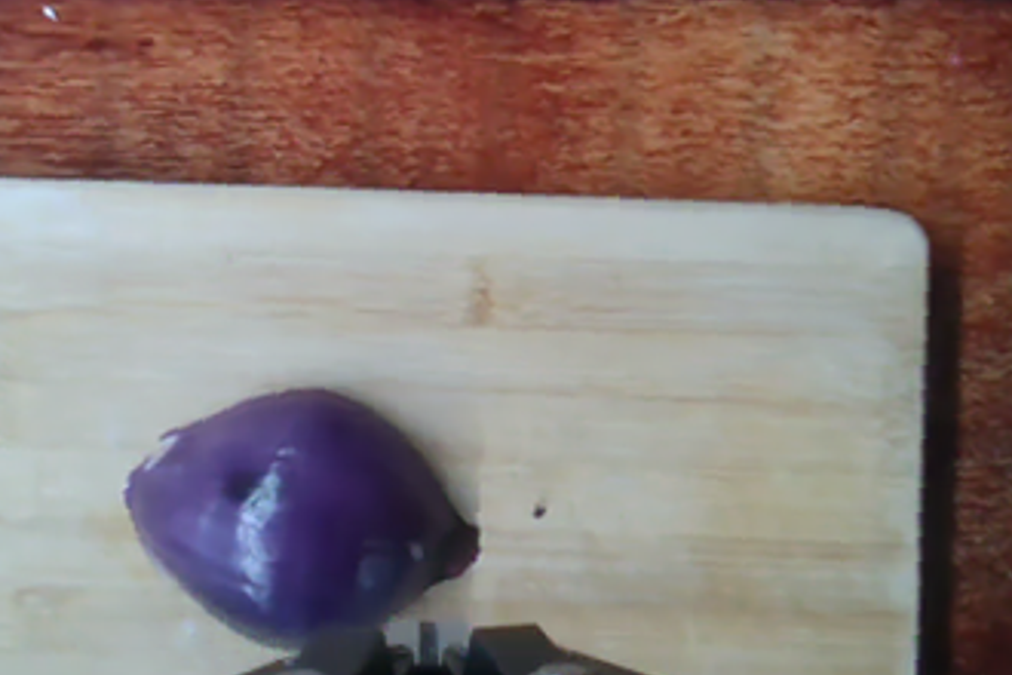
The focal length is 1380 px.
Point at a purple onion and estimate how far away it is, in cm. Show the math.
Position in the image: (302, 526)
Edges: (191, 590), (403, 440)
Span in pixels = √((403 − 191)² + (590 − 440)²) = 260 px
Actual span ≈ 7.2 cm
Distance from the camera = focal length × actual span ÷ span in pixels = 1380 × 7.2 ÷ 260 = 38.2 cm
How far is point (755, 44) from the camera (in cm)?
42.2
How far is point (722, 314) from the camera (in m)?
0.406
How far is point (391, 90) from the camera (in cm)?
42.3
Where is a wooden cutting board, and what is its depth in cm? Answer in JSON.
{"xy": [642, 360], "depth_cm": 40.5}
